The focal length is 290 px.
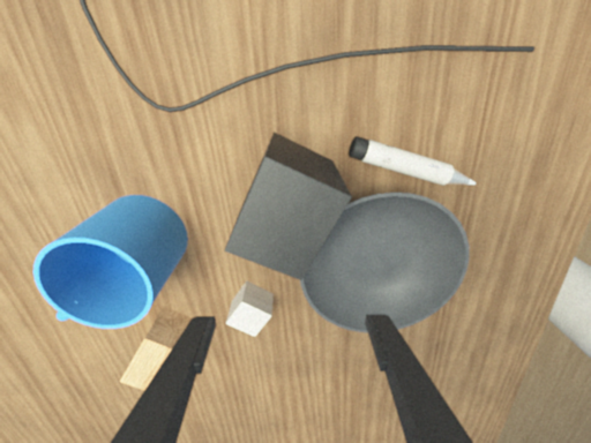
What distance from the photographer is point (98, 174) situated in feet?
0.806

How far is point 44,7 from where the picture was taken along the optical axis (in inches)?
7.67

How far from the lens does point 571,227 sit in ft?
0.900

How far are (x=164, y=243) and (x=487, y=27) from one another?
0.286m

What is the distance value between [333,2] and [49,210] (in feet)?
0.955

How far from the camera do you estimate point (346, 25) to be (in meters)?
0.202

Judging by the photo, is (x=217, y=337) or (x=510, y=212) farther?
(x=217, y=337)

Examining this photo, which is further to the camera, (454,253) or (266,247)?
(454,253)

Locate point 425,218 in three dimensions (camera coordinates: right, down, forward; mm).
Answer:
(113, -3, 251)

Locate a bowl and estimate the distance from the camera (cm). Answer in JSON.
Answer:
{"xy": [388, 262], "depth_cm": 28.4}

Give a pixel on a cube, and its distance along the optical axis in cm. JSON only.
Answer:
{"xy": [251, 308], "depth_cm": 27.1}

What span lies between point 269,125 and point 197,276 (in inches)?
6.57

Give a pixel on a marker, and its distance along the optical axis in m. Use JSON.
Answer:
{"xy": [405, 162], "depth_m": 0.227}

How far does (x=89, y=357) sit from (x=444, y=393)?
1.476 feet

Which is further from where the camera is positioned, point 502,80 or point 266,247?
point 502,80

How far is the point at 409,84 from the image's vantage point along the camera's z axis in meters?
0.218

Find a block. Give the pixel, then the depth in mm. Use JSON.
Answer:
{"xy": [289, 209], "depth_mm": 168}

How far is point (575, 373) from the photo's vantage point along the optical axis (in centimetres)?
171.3

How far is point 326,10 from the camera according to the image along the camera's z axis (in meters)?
0.198

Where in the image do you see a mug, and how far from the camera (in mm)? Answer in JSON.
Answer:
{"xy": [106, 275], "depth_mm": 254}

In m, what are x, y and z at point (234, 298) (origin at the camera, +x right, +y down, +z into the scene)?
(-0.064, 0.081, 0.302)

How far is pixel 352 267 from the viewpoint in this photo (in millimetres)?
286
